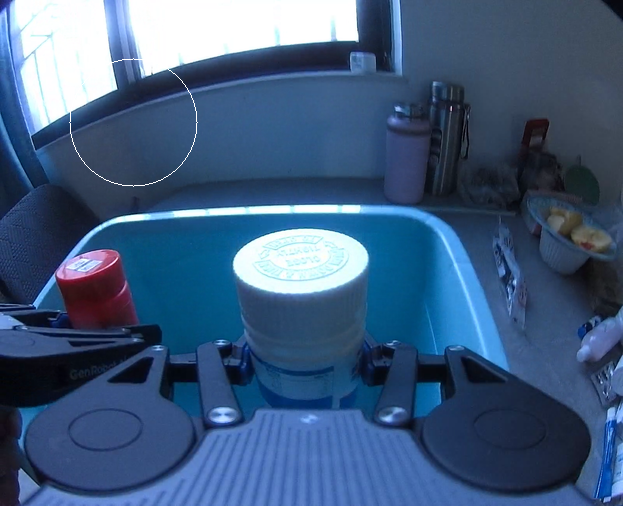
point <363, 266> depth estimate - 0.081 meters
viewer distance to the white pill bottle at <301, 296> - 0.074 meters
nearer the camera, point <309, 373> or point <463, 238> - point <309, 373>
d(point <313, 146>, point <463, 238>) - 0.363 meters
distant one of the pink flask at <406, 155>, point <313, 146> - point <313, 146>
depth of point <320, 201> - 0.562 meters
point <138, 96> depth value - 0.638 meters
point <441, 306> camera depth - 0.170 meters
